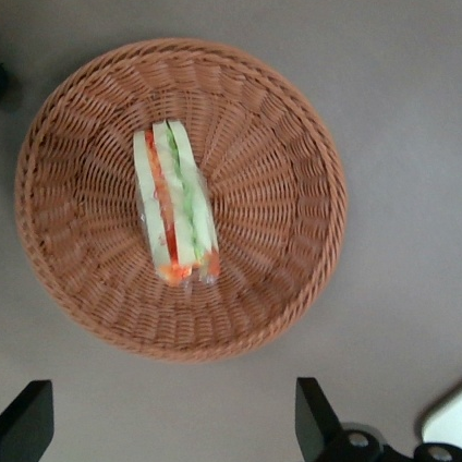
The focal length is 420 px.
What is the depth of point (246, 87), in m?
0.362
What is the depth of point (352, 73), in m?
0.399
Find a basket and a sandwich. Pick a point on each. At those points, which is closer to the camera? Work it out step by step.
Basket: pixel (286, 156), depth ≈ 40.4 cm
Sandwich: pixel (174, 206), depth ≈ 32.5 cm
Comparison: 32.5 < 40.4
Closer: sandwich
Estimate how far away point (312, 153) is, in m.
0.372
